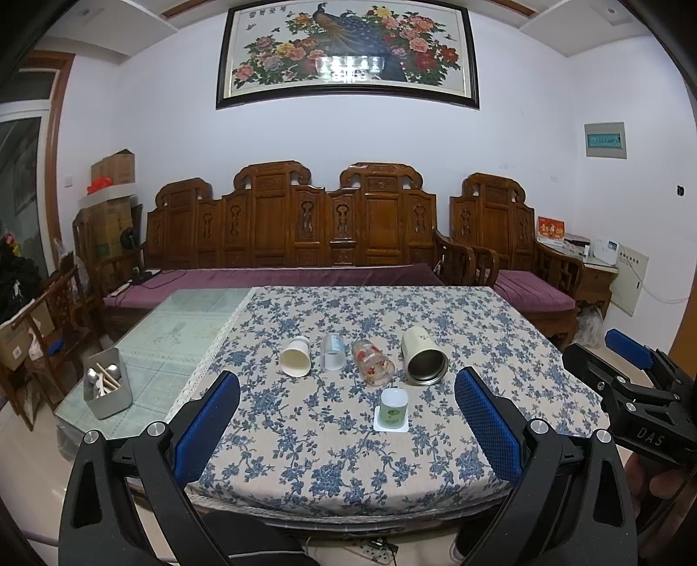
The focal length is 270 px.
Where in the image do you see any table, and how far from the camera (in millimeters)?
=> column 501, row 331, 720 millimeters
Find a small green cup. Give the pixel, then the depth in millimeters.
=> column 393, row 409, 411 millimeters
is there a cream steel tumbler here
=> Yes.
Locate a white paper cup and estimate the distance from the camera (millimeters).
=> column 295, row 362, 555 millimeters
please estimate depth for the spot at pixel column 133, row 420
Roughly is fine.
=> 383 millimeters.
